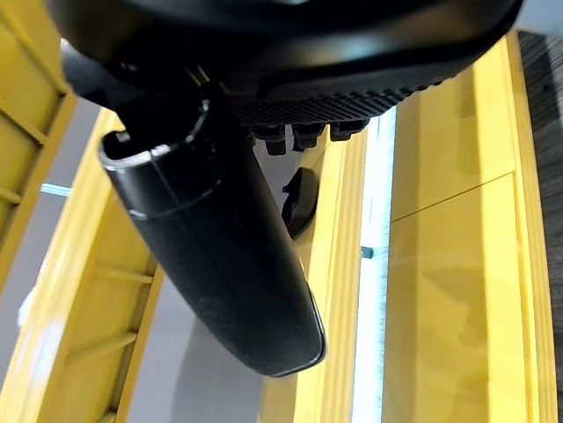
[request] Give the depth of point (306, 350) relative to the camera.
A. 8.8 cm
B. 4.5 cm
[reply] A.
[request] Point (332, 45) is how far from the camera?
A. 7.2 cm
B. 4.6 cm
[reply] B.
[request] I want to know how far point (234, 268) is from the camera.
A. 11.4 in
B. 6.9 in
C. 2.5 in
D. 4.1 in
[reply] C.
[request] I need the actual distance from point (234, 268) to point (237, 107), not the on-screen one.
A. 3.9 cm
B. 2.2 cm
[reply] A.
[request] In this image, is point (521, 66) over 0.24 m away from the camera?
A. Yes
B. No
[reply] A.
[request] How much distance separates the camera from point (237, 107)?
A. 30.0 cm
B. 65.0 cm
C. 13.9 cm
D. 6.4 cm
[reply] D.
